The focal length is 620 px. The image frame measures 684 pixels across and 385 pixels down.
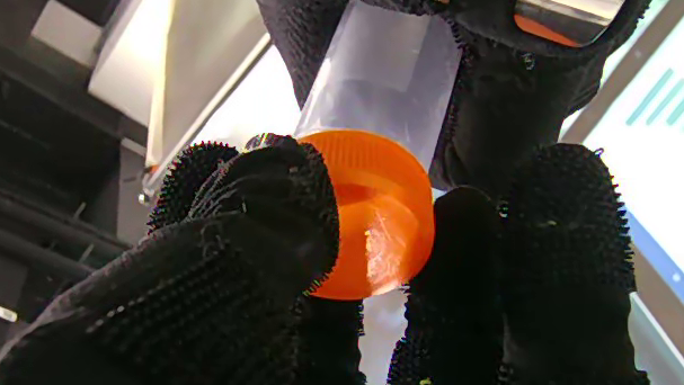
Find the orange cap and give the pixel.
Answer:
(375, 215)

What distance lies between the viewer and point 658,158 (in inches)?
30.86

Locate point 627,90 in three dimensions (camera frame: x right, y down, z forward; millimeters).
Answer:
(361, -125, 865)

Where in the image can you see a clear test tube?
[381,80]

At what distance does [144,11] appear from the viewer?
10.578 feet

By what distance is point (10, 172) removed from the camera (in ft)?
10.47

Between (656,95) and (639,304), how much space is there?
27.6cm

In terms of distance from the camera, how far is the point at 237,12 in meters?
1.54

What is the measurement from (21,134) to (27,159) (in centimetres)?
14.3

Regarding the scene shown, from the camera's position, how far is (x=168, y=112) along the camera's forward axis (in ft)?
5.27

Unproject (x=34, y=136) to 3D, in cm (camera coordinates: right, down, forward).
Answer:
(-167.0, -30.7, 323.0)

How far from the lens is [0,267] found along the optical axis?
2380mm

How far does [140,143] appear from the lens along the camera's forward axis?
10.768 feet

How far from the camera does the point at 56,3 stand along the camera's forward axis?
12.797 ft
